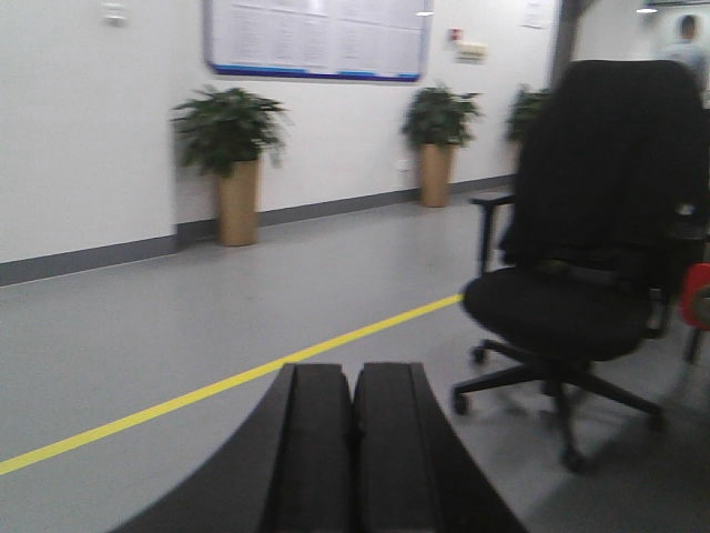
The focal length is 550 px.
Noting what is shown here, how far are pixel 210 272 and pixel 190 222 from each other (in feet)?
1.846

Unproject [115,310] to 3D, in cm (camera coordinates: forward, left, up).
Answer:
(247.9, 102.8, -30.4)

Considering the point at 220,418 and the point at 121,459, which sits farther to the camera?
the point at 220,418

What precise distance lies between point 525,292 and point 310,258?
176.3 centimetres

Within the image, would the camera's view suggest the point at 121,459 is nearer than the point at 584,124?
Yes

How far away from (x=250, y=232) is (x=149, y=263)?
628 mm

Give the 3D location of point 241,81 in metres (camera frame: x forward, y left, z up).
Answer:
(3.386, 0.632, 0.998)

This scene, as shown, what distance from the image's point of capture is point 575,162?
1723mm

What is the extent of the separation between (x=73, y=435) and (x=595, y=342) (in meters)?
1.477

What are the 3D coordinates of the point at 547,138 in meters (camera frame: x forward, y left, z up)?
(1.783, -0.661, 0.340)

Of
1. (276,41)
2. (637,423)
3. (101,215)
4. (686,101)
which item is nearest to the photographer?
(686,101)

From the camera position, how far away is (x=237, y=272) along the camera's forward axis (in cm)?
297.4

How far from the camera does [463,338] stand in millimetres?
2282

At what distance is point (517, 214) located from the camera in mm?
1835

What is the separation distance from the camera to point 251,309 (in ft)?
8.232

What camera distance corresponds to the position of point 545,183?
1784 mm

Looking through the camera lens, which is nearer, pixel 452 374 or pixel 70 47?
pixel 452 374

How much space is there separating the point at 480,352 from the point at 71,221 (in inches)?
83.55

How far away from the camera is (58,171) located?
2711 mm

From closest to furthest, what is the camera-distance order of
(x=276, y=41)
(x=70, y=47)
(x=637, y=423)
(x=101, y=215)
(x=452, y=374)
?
(x=637, y=423) → (x=452, y=374) → (x=70, y=47) → (x=101, y=215) → (x=276, y=41)

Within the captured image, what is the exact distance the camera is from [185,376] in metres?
1.953

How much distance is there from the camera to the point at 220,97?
3.058 metres

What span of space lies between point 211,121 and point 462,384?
196.2cm
